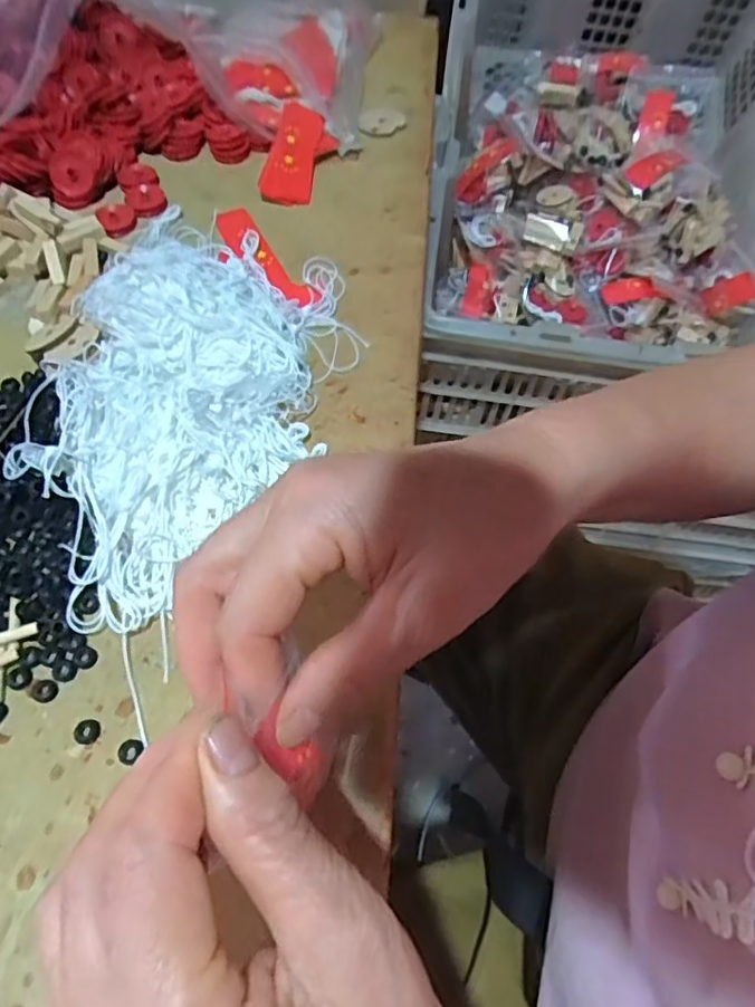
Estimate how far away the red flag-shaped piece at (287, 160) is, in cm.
46.1
